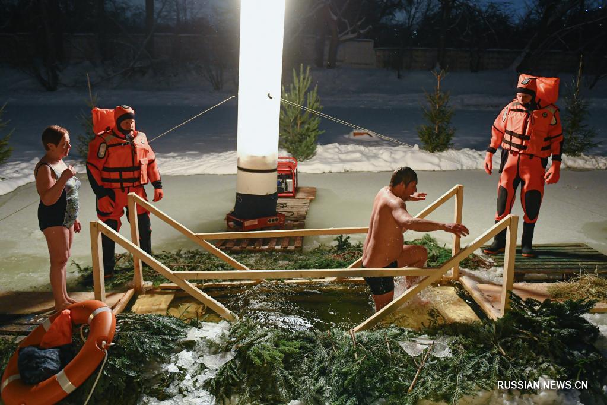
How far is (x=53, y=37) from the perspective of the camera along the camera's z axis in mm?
28266

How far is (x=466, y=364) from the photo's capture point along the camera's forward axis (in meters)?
3.92

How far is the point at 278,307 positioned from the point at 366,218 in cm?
326

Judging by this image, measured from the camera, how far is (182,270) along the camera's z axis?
6.13m

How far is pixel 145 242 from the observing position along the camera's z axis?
6.08 meters

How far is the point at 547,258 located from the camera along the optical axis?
6250 millimetres

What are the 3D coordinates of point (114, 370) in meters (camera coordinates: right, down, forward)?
(-1.34, 1.20, 3.71)

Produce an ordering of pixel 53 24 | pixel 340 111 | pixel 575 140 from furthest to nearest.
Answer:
pixel 53 24, pixel 340 111, pixel 575 140

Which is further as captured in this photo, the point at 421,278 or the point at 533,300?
the point at 421,278

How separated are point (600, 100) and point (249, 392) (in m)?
26.5

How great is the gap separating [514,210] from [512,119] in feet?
8.42

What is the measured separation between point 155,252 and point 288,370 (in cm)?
341

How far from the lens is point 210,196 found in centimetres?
923

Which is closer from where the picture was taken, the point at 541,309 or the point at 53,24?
the point at 541,309

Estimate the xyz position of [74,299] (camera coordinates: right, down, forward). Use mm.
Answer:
(-2154, 912, 4906)

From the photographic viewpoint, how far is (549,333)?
413 cm

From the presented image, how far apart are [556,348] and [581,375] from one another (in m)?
0.24

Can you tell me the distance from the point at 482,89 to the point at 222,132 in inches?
675

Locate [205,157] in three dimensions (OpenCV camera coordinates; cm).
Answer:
(-235, -108, 1242)

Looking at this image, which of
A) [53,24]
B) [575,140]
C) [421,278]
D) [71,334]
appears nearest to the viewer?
[71,334]

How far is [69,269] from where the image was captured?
6.13 metres

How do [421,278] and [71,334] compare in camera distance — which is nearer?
[71,334]

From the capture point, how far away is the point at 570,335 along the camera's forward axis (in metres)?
4.09
